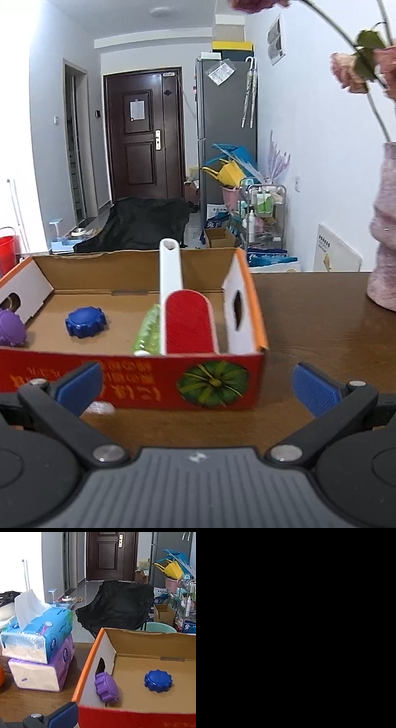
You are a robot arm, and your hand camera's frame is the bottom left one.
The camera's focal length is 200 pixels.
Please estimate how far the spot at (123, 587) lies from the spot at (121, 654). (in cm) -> Approx. 125 cm
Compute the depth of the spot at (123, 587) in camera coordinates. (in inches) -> Approx. 64 in
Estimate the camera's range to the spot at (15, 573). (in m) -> Approx. 2.55 m
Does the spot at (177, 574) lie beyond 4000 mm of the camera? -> No
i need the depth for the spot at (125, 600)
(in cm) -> Approx. 162 cm
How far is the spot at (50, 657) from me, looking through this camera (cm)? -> Approx. 34 cm
